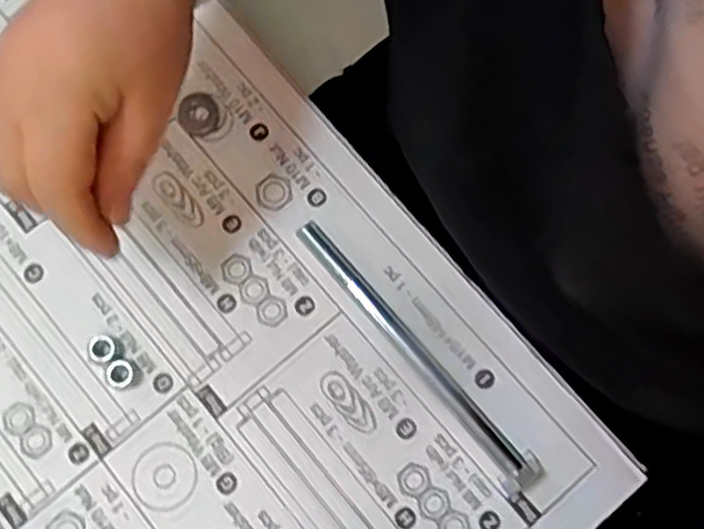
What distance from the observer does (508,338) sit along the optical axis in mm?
342

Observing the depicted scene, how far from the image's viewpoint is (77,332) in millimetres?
344

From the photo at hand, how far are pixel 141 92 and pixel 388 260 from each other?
14.0 cm

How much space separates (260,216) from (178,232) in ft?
0.130

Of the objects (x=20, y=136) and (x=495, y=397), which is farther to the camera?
(x=495, y=397)

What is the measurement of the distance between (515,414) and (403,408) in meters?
0.050

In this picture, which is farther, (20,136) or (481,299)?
(481,299)

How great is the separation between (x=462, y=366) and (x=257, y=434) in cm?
9.7

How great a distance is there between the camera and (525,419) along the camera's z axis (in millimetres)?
332

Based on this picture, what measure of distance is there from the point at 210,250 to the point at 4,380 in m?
0.110

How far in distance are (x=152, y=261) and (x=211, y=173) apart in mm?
51

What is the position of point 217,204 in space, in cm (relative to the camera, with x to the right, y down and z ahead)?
(-6.4, -2.9, 35.6)

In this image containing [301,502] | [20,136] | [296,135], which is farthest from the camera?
[296,135]

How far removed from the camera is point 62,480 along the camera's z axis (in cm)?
32.9

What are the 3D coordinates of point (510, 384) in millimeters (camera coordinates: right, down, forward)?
(71, 54, 336)

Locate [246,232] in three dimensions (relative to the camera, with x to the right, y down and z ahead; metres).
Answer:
(-0.050, -0.015, 0.353)

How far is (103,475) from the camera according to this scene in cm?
33.1

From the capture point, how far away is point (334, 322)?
345 mm

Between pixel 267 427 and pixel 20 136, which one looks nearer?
pixel 20 136

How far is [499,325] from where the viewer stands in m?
0.344

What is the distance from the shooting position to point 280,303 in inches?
13.65

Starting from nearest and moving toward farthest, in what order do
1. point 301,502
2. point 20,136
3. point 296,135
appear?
point 20,136 → point 301,502 → point 296,135

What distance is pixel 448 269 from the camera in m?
0.351
